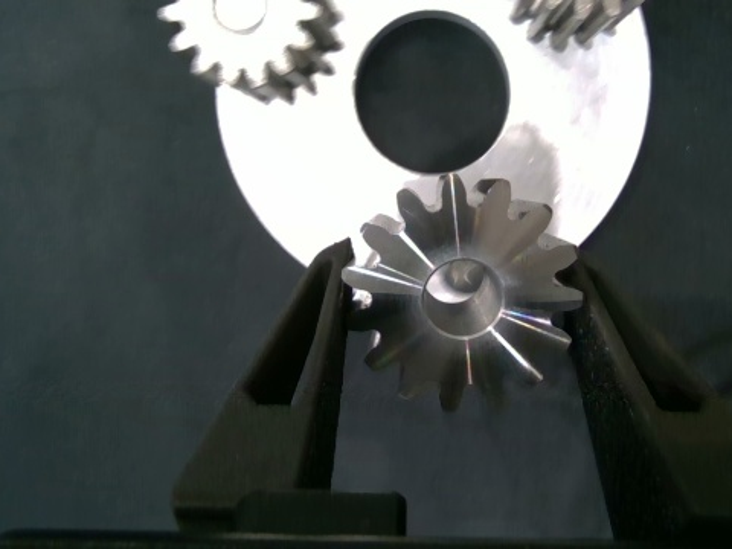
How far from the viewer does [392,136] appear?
170mm

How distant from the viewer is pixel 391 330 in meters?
0.10

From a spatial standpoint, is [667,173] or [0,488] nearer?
[667,173]

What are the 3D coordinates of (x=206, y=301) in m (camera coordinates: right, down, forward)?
(-0.057, 0.010, 0.185)

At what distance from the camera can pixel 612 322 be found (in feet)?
0.29

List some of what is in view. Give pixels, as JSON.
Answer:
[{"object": "larger gear", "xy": [462, 290]}]

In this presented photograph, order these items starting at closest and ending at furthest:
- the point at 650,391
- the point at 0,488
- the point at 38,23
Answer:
the point at 650,391, the point at 38,23, the point at 0,488

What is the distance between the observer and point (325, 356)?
0.09 metres

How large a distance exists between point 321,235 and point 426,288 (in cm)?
7.9

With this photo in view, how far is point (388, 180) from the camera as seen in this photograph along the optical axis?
0.548ft

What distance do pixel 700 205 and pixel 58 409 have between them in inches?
9.74

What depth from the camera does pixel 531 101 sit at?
0.16 meters

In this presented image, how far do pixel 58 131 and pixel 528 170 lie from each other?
0.16 meters

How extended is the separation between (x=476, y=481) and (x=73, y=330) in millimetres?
161

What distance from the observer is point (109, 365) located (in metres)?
0.19

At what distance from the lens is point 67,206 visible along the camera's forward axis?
0.19 m

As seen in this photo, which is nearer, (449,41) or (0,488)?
(449,41)

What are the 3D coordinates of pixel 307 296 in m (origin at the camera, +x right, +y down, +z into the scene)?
(-0.011, 0.004, 0.097)
